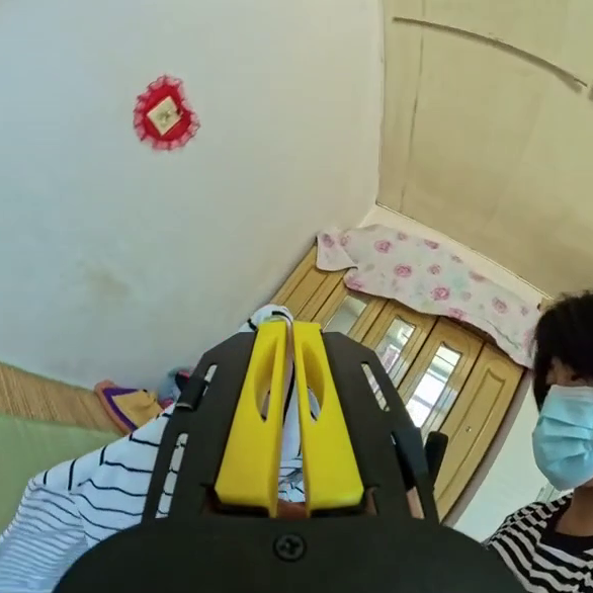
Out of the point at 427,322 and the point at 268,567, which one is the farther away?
point at 427,322
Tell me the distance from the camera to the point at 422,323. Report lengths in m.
2.47
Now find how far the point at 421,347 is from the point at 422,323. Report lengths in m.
0.23
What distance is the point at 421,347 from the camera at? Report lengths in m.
2.39
